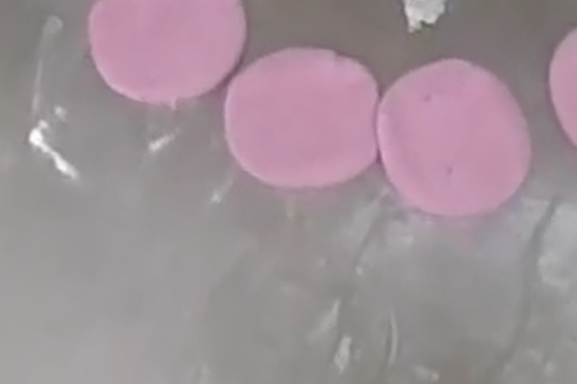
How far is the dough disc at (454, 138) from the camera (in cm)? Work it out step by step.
Opposite edges: (455, 59), (456, 218)
Physical span ~ 8.4 cm
Span in the image = sqrt((456 - 455)**2 + (218 - 59)**2) = 159 px
Focal length ~ 1150 px
Distance = focal length * physical span / span in the image = 1150 * 8.4 / 159 = 60.8 cm
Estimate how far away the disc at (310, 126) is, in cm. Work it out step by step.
Opposite edges: (223, 117), (375, 117)
Physical span ~ 8.1 cm
Span in the image = 375 - 223 = 152 px
Distance = focal length * physical span / span in the image = 1150 * 8.1 / 152 = 61.3 cm
